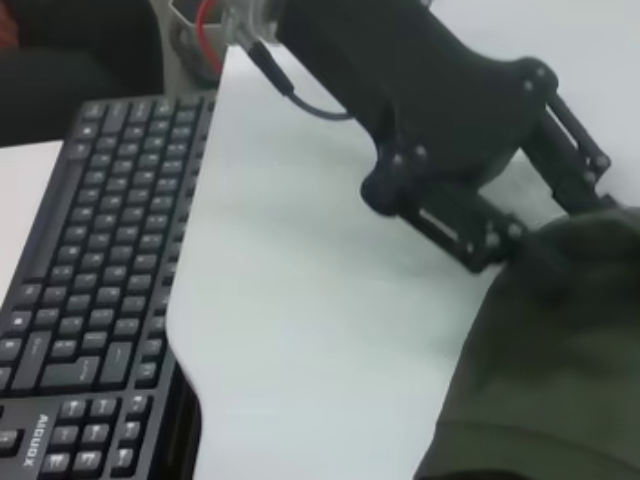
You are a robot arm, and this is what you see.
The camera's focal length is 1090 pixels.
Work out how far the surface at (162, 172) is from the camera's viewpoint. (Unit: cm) About 78.5 cm
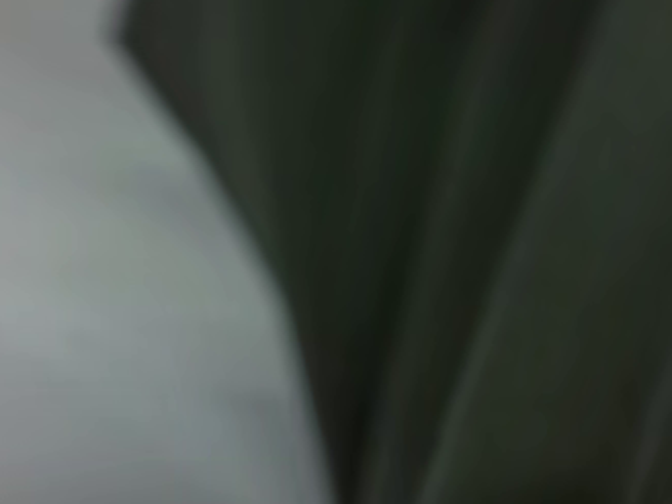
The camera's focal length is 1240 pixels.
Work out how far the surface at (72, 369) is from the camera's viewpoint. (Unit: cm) About 33.4 cm
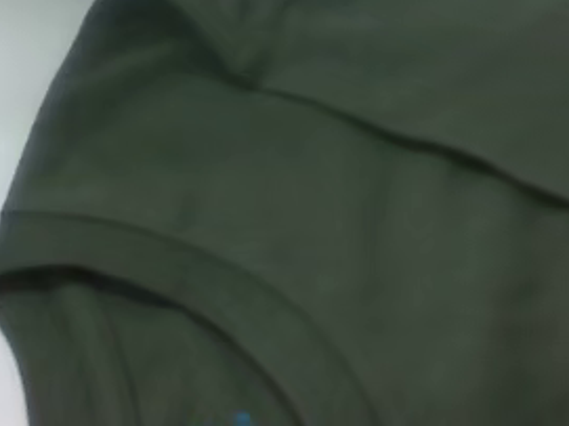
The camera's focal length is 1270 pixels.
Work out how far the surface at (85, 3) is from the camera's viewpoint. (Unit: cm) About 43.7 cm
